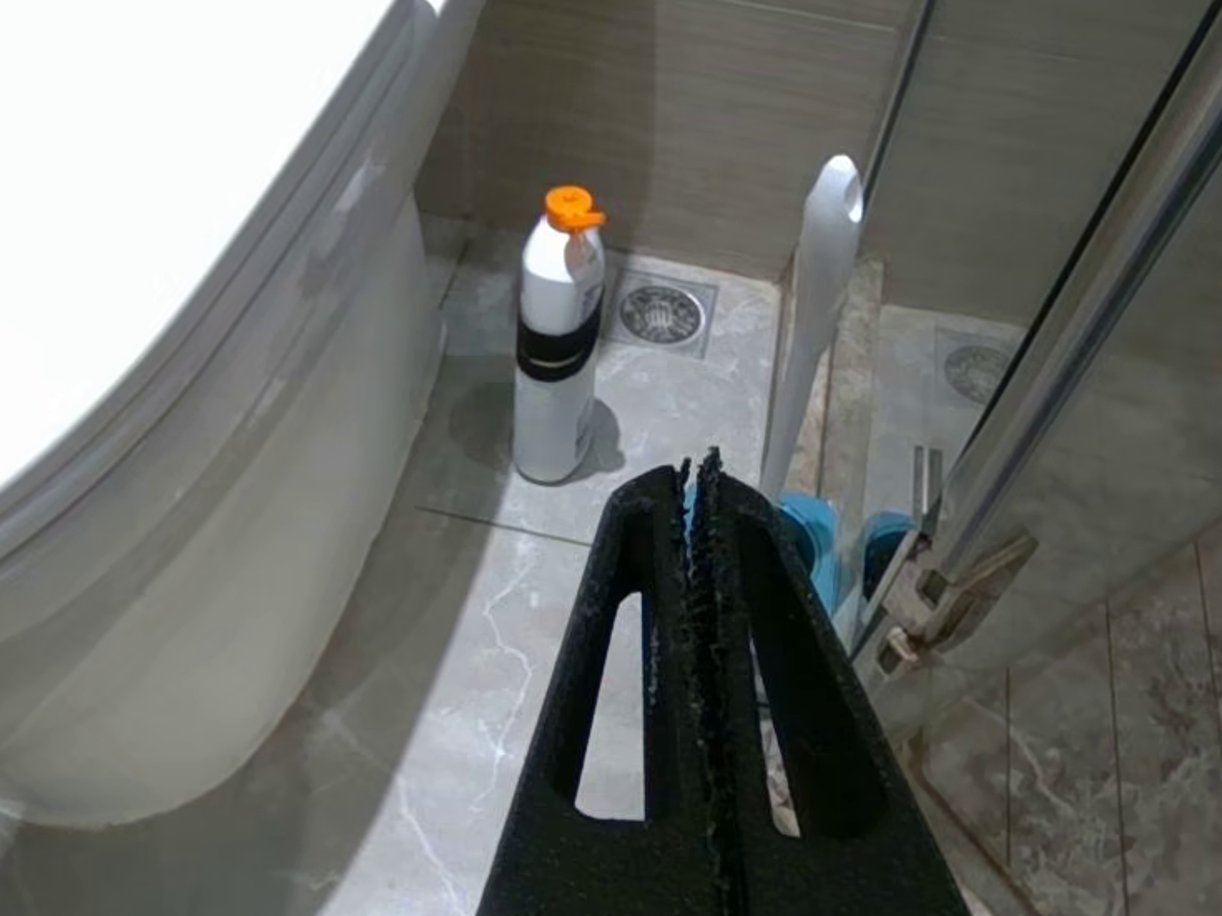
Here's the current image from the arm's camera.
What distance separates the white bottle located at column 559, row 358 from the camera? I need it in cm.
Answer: About 68.8 cm
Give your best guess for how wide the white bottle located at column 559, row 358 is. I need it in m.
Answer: About 0.057 m
